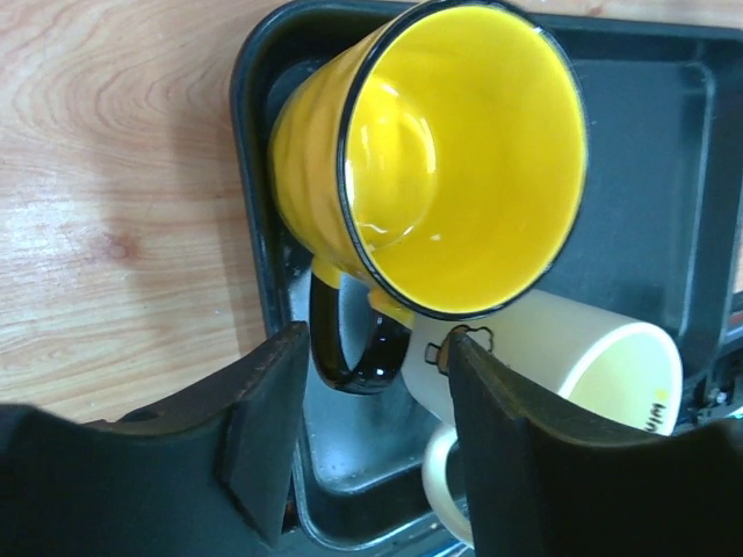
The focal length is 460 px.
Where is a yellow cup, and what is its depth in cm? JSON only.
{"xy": [430, 153], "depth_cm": 20.0}
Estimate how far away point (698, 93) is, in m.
0.30
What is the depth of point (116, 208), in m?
0.16
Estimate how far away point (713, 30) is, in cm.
25.8
